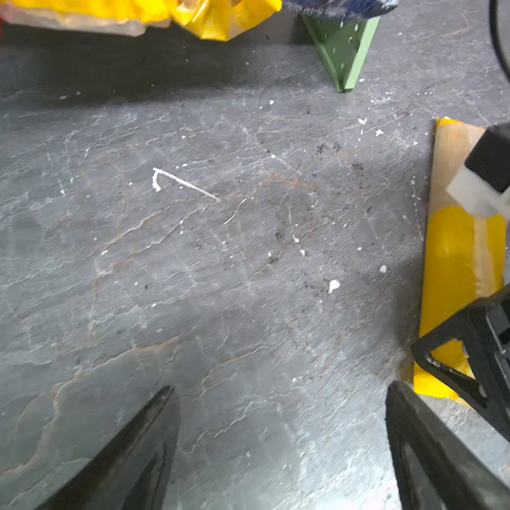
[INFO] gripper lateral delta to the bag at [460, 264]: 6 inches right
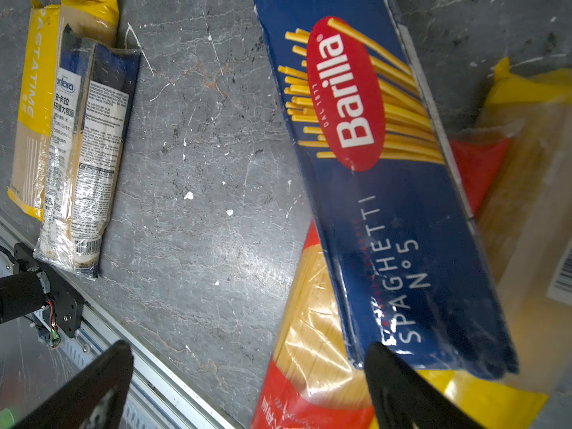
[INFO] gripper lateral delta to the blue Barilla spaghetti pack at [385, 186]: 3 inches right
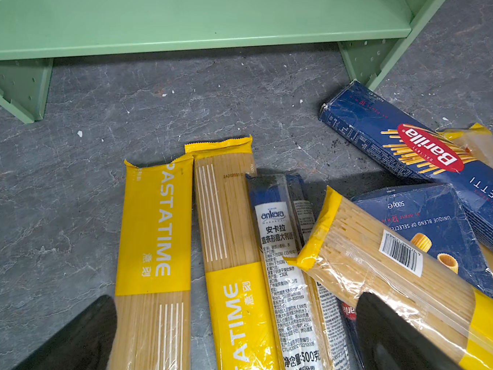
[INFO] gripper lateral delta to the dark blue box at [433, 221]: 8 inches right
